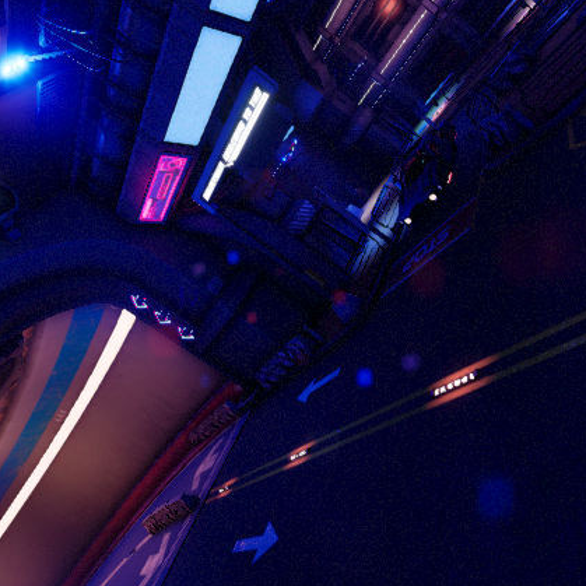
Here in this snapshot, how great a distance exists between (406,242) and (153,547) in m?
19.6

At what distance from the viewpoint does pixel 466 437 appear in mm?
7408

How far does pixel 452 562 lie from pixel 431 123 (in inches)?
936

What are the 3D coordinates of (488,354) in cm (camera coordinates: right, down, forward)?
(364, 116, 832)

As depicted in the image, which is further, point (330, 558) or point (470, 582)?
point (330, 558)

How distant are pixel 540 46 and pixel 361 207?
588 inches

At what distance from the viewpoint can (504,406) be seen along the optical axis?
280 inches

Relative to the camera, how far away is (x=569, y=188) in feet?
31.5

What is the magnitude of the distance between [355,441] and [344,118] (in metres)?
25.5

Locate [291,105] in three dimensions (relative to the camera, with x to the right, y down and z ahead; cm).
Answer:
(-12, -1281, 3122)

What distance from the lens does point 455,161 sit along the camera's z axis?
734 inches

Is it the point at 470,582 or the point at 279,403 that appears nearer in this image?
the point at 470,582

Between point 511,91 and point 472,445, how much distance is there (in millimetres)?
15167

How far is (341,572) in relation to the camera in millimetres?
7940

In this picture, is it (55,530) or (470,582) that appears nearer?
(470,582)

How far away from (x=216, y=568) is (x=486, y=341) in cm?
1063

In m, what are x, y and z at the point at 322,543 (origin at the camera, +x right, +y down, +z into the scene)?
(0.61, 5.21, 9.11)

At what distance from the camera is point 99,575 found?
103ft

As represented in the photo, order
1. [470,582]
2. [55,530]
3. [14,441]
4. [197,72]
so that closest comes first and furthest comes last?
[470,582], [197,72], [14,441], [55,530]

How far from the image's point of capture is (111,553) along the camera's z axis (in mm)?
33594

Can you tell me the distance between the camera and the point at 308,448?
1272 centimetres

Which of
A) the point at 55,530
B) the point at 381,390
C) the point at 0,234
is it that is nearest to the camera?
the point at 381,390

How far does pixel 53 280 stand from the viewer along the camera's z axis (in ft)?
65.6
